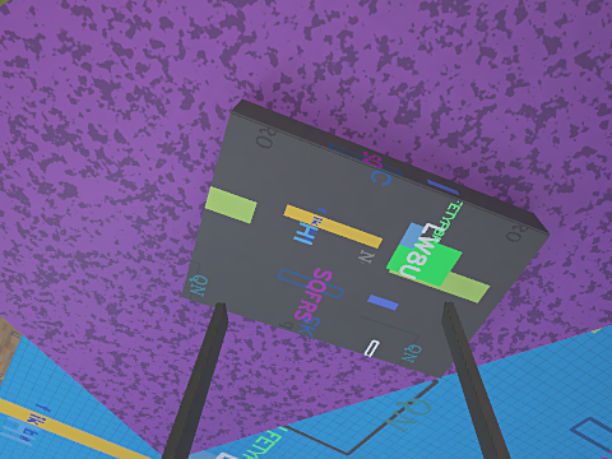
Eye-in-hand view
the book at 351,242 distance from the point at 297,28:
4.4 inches
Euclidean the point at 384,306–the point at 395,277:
0.9 inches
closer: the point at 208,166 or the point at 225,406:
The point at 208,166
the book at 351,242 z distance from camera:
9.4 inches
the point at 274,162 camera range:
8.6 inches
